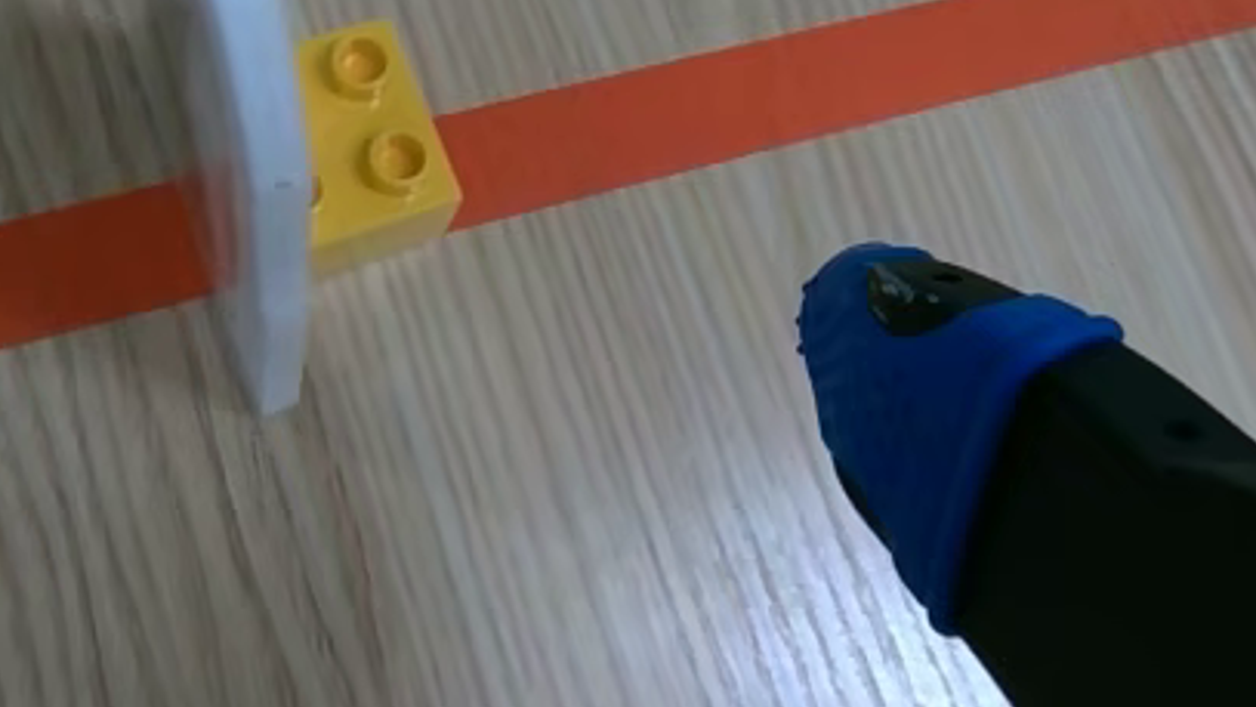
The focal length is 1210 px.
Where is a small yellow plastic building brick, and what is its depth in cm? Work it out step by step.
Pixel: (365, 146)
Endpoints: (373, 22), (387, 253)
Size in pixels = √((387 - 373)² + (253 - 22)²) = 231 px
Physical size ≈ 3.6 cm
Distance = focal length · physical size / size in pixels = 1210 · 3.6 / 231 = 18.9 cm
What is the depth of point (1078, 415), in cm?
8.4
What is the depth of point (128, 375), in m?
0.189
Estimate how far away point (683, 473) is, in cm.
19.8
